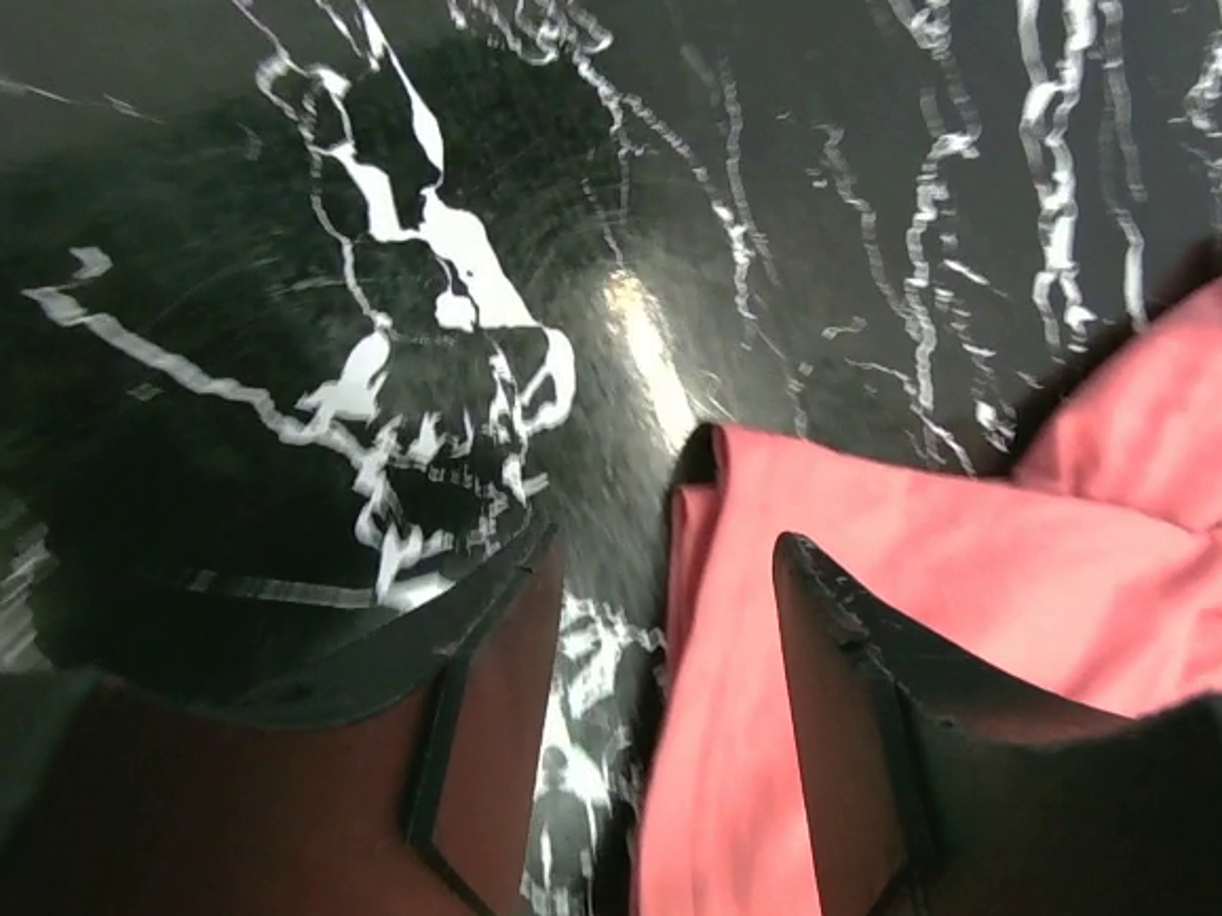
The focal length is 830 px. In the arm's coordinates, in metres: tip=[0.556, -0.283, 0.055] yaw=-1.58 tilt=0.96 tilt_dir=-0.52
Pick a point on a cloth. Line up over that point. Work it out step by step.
Cloth: at (1155, 560)
Spot straight below the gripper: (574, 524)
Error right in the image: about 0.204 m
Error up in the image: about -0.026 m
Image right, in the arm's axes = (cos(yaw), sin(yaw)) = (cos(-1.58), sin(-1.58)) = (-0.009, -1.000)
Image up, in the arm's axes = (-sin(yaw), cos(yaw)) = (1.000, -0.009)
Move = error right * image right + error up * image up = 0.204 * (-0.009, -1.000) + (-0.026) * (1.000, -0.009) = (-0.028, -0.204) m
New position = tip + move = (0.556, -0.283) + (-0.028, -0.204) = (0.528, -0.487) m
Distance to move = sqrt((-0.028)^2 + (-0.204)^2) = 0.206 m
Lined up to begin with (within 0.02 m)? 0.206 >= 0.02, so no
